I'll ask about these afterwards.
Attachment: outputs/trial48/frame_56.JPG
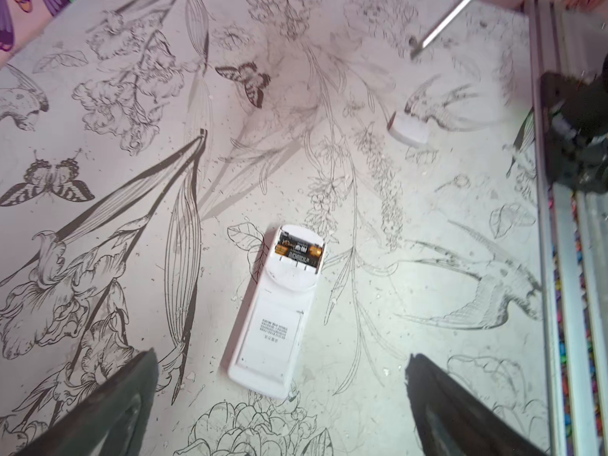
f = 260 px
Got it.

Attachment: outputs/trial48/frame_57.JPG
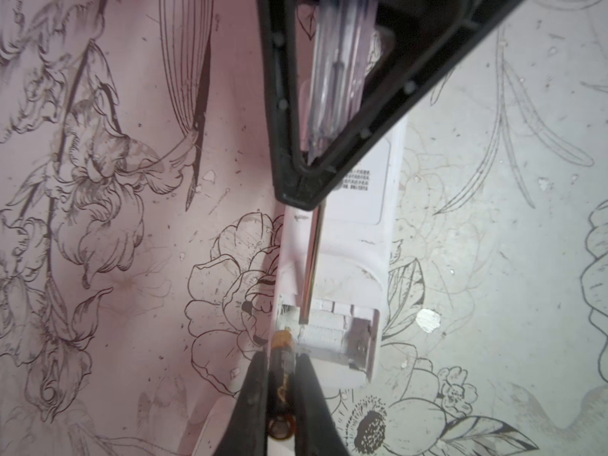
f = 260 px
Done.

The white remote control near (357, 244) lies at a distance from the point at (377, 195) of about 2.5 centimeters.
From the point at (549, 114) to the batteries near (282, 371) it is 17.6 centimeters.
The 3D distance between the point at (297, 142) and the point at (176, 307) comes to 12.3 centimeters.
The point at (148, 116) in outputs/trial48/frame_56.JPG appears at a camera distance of 30.4 centimeters.
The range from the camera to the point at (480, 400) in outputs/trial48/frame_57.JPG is 14.6 centimeters.
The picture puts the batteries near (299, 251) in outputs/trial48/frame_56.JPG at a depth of 26.3 centimeters.
